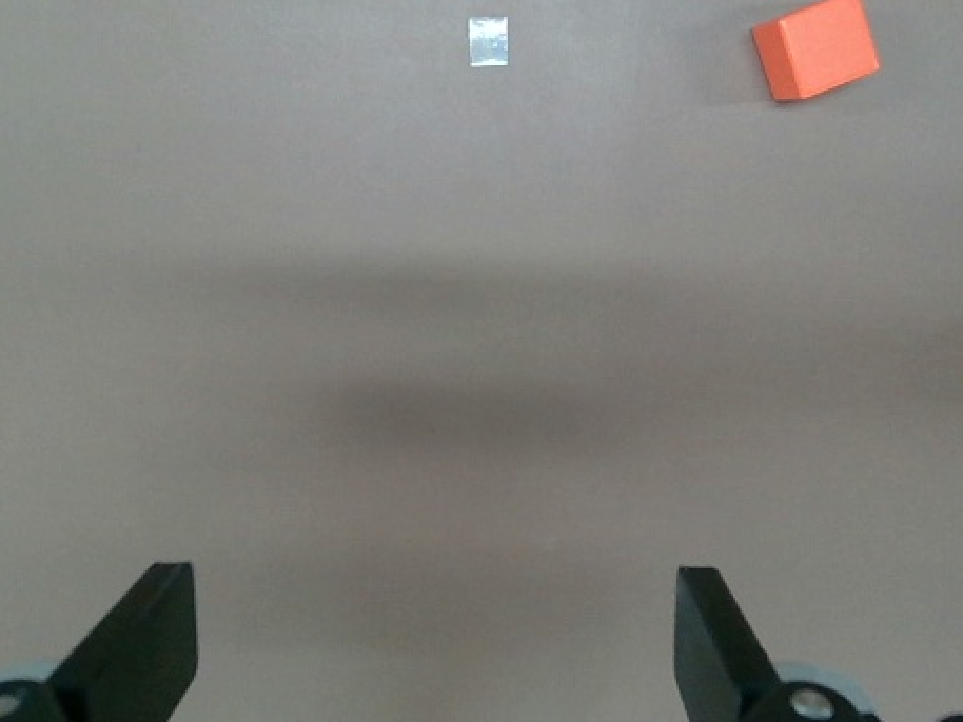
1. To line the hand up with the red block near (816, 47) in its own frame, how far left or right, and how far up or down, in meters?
0.201 m to the right / 0.168 m up
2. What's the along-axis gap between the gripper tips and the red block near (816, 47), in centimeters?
32.8 cm
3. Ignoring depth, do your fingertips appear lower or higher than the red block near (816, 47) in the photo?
lower
